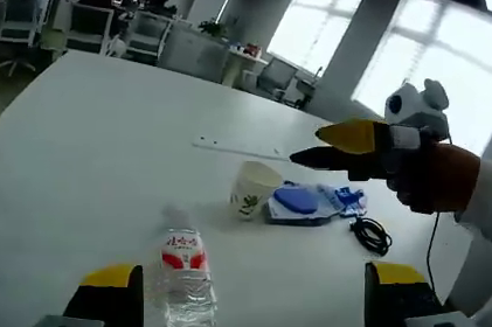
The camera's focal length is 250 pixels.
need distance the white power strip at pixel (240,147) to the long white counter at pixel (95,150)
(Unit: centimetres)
About 35.8 centimetres.

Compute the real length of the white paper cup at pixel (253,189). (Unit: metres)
Somewhere around 0.097 metres.

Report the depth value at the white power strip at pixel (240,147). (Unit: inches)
It's 24.9 inches away.

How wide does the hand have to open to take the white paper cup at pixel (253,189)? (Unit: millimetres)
Somewhere near 57 millimetres.

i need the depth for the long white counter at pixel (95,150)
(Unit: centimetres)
That's 36.9 centimetres.

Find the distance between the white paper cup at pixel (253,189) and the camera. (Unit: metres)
The depth is 0.365 metres.

